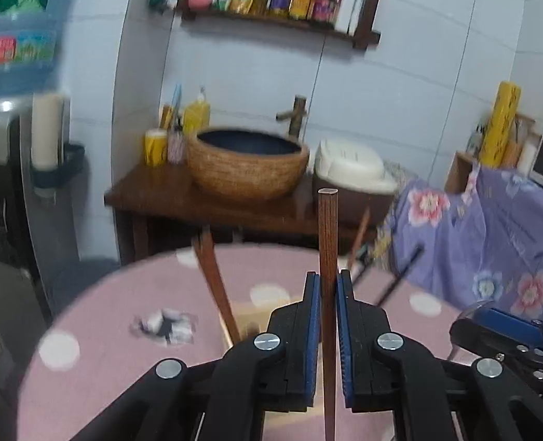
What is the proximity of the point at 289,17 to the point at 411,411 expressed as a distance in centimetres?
115.3

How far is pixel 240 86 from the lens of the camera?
112.9 cm

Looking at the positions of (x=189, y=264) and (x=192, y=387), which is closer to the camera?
(x=192, y=387)

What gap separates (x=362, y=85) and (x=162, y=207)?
858mm

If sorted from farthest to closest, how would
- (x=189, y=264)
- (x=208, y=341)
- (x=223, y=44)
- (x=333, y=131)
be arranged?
(x=333, y=131)
(x=223, y=44)
(x=189, y=264)
(x=208, y=341)

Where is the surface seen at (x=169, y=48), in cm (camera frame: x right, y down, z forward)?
(-41.9, -64.1, 105.4)

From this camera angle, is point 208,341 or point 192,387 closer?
point 192,387

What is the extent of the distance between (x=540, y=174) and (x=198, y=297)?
114.1 centimetres

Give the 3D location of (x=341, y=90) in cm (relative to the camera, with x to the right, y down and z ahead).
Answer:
(25.8, -50.1, 113.3)

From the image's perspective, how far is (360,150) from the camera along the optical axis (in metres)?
0.899

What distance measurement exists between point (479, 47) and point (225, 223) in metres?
1.262

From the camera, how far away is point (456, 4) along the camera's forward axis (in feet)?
3.049

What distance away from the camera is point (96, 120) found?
78.8cm

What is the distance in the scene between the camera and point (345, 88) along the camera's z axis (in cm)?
113.1

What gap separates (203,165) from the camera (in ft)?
2.813

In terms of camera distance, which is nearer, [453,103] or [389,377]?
[389,377]

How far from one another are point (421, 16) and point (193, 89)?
0.952 meters

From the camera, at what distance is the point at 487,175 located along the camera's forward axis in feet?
3.312

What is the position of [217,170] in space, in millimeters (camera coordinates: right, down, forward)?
(-147, -131, 841)

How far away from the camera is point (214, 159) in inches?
32.61

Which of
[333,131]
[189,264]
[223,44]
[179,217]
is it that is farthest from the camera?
[333,131]

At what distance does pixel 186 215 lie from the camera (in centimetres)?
84.5

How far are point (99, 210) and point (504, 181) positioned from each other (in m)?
1.382
